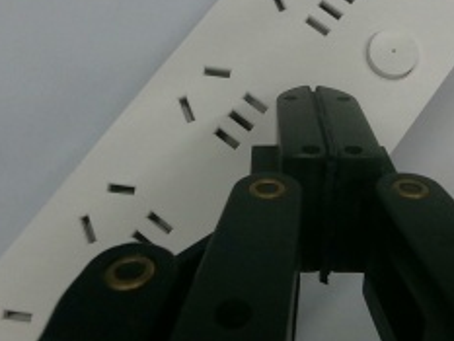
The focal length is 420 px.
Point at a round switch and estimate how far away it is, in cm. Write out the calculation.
Location: (392, 53)
Endpoints: (369, 55), (417, 55)
Apparent size = 417 − 369 = 48 px
True size ≈ 1.4 cm
Depth = focal length × true size / apparent size = 420 × 1.4 / 48 = 12.2 cm
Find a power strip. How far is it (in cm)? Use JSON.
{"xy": [258, 94], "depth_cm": 11.9}
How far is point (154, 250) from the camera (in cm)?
6.6
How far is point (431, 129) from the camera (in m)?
0.153
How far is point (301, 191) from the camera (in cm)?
7.6
